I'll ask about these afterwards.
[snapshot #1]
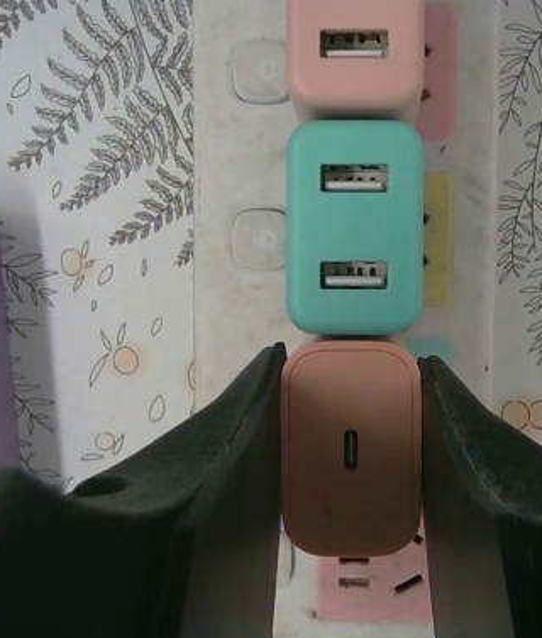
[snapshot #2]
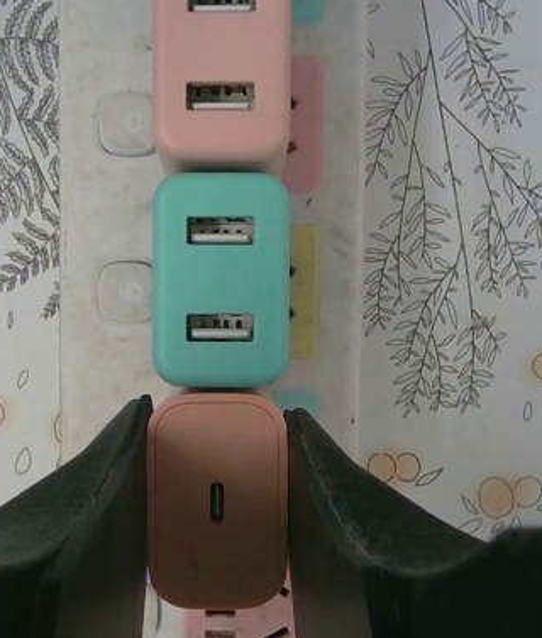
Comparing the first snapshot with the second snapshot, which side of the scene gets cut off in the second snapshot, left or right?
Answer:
left
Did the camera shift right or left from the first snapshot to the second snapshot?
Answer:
right
